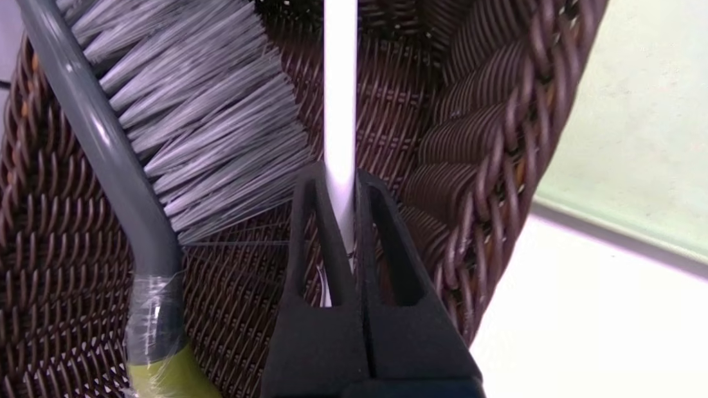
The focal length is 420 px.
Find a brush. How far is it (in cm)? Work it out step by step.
Position in the image: (172, 87)
Endpoints: (103, 189), (302, 127)
Apparent size = sqrt((302 - 103)^2 + (189 - 127)^2) = 208 px
Physical size: about 6.8 cm
Distance from the camera = focal length * physical size / apparent size = 420 * 6.8 / 208 = 13.7 cm
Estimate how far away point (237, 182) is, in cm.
14.1
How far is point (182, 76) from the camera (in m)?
0.131
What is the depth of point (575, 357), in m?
0.195
